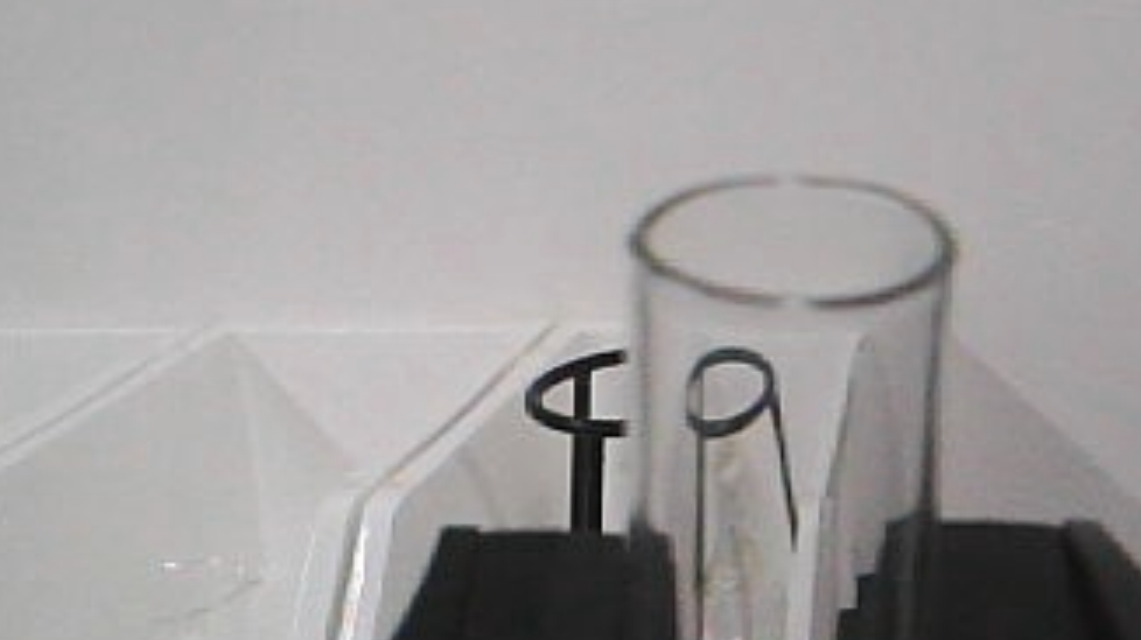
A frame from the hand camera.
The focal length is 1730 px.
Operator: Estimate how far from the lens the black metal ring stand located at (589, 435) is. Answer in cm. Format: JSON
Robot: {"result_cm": 55.4}
